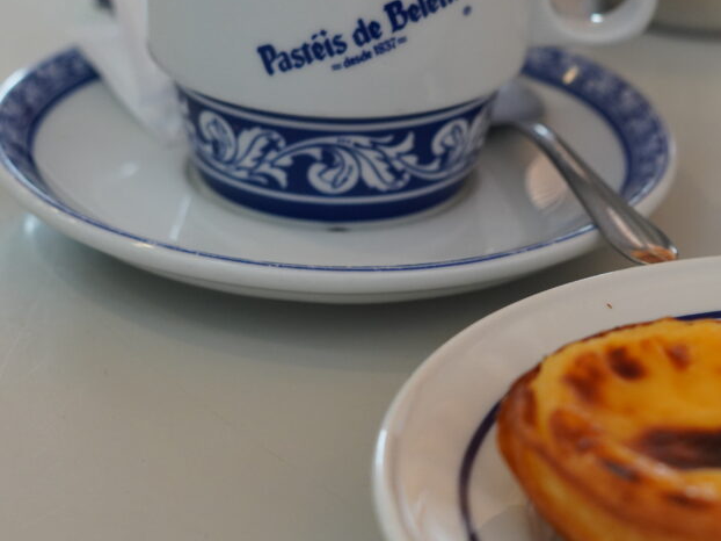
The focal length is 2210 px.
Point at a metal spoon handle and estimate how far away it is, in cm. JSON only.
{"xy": [602, 201], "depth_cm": 47.5}
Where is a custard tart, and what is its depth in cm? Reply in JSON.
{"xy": [712, 459], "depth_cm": 35.2}
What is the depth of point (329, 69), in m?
0.46
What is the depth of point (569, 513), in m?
0.35
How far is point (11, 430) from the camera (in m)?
0.42
